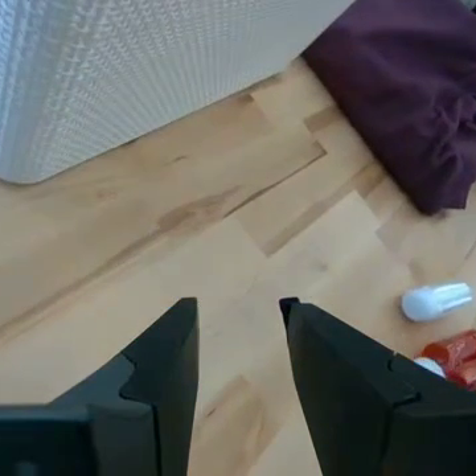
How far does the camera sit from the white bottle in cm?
37.6 cm
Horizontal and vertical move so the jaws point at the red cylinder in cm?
right: 19.7 cm, down: 15.0 cm
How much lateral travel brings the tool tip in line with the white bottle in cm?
right: 19.3 cm
